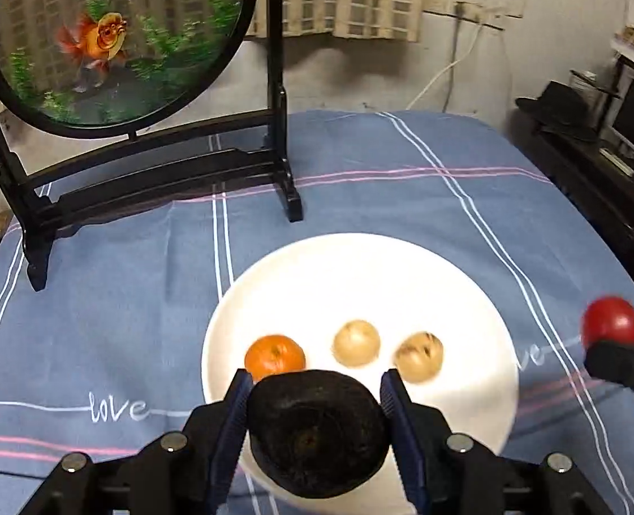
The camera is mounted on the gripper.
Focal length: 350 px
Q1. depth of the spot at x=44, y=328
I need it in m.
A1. 0.284 m

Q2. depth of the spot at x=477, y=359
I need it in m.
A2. 0.272 m

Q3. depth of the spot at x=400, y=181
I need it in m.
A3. 0.449 m

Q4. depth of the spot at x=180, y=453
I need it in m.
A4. 0.067 m

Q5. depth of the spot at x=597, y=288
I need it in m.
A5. 0.335 m

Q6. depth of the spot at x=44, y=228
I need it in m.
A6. 0.357 m

